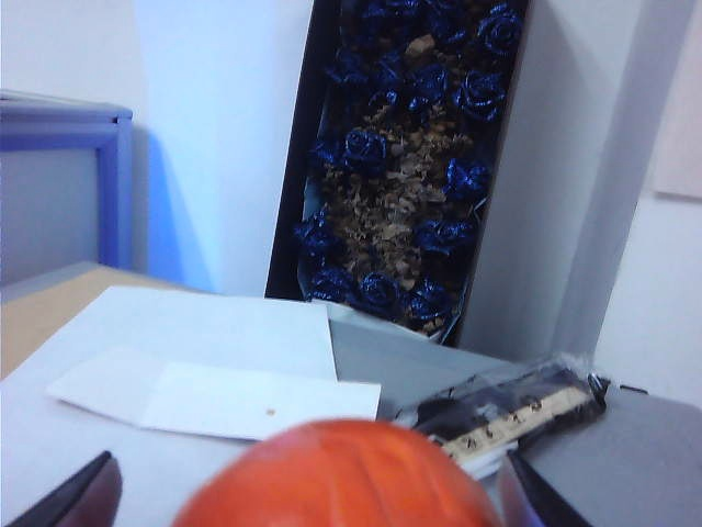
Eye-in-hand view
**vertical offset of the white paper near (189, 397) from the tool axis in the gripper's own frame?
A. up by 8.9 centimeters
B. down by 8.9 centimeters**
B

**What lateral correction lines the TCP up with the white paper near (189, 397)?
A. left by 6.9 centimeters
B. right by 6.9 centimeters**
A

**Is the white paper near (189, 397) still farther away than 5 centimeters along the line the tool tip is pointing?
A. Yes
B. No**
A

